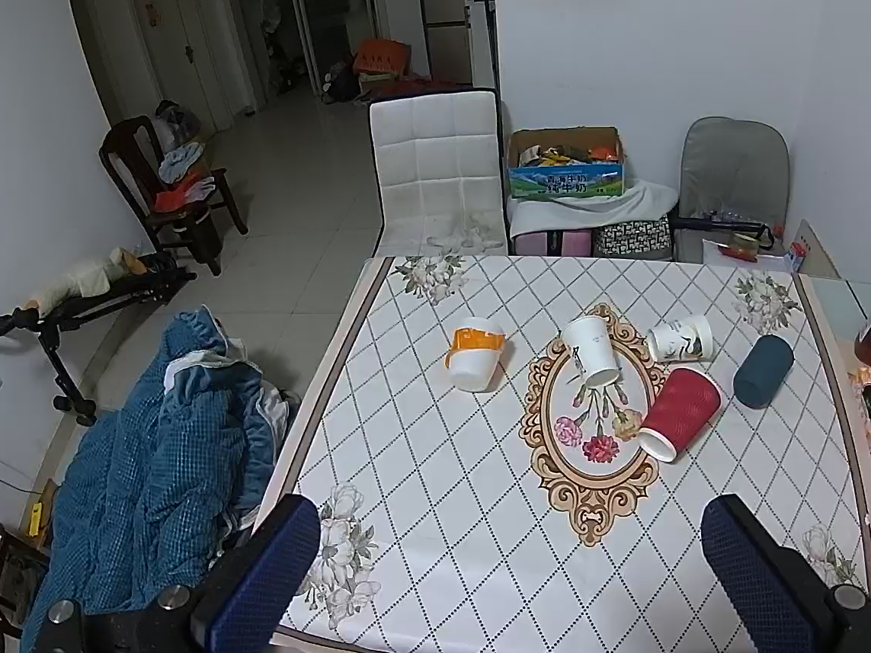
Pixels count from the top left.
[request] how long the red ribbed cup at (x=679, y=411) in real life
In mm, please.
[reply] It comes to about 126 mm.
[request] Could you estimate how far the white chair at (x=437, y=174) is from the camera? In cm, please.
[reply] I'd say 134.9 cm.
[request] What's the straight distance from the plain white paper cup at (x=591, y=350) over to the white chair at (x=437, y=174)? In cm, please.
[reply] About 95.9 cm apart.
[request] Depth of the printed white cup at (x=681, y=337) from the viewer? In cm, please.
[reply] The camera is 64.0 cm from the printed white cup at (x=681, y=337).
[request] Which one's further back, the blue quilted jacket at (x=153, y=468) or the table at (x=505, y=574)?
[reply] That's the blue quilted jacket.
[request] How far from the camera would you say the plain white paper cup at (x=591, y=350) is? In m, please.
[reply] Its depth is about 0.637 m.
